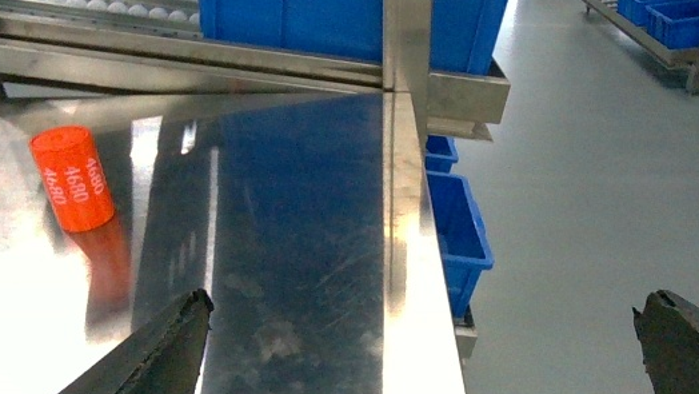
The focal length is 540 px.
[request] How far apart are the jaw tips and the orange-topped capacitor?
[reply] 42.2 centimeters
